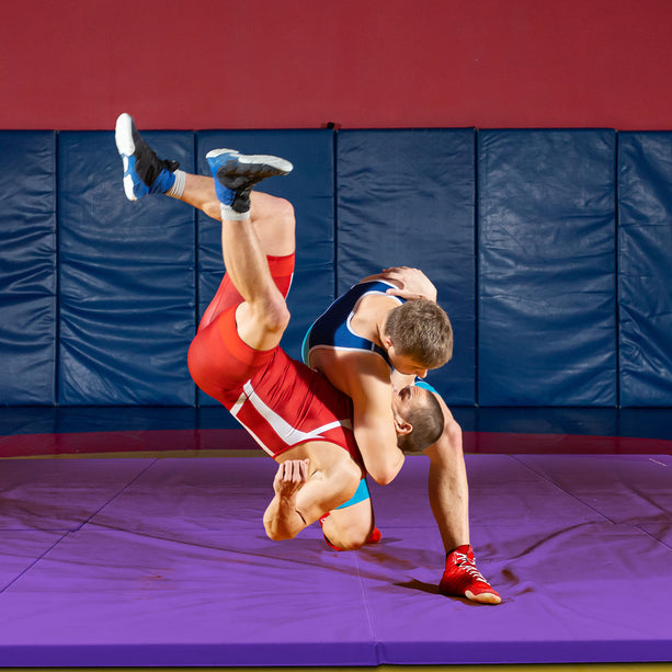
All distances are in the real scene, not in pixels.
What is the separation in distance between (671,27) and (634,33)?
0.34 m

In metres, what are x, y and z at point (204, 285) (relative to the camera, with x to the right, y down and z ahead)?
(-1.12, -0.43, 7.32)

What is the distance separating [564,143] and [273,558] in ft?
18.1

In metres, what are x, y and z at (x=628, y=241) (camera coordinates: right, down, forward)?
(2.50, -0.81, 7.36)

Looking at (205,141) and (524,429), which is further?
(205,141)

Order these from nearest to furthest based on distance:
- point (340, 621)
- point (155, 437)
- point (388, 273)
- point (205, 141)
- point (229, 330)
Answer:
point (340, 621) → point (229, 330) → point (388, 273) → point (155, 437) → point (205, 141)

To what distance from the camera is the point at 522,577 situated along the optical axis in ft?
8.66

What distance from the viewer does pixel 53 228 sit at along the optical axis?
737 cm

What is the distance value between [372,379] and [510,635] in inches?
35.7

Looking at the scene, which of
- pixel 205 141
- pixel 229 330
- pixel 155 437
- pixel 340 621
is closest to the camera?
pixel 340 621

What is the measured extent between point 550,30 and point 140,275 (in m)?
4.22

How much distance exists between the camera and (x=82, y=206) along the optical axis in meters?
7.37

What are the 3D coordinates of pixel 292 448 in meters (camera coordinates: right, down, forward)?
(-0.15, 0.39, 3.02)

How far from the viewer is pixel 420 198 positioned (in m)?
7.36

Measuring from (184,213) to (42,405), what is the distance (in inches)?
81.0

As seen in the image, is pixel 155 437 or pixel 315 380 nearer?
pixel 315 380

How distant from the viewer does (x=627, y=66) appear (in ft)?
25.2

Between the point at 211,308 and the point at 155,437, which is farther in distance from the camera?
the point at 155,437

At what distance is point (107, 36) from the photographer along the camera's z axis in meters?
7.65

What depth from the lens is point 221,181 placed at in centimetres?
245

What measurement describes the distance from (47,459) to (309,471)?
2212 mm

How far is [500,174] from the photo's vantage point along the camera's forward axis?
7348mm

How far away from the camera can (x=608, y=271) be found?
736cm
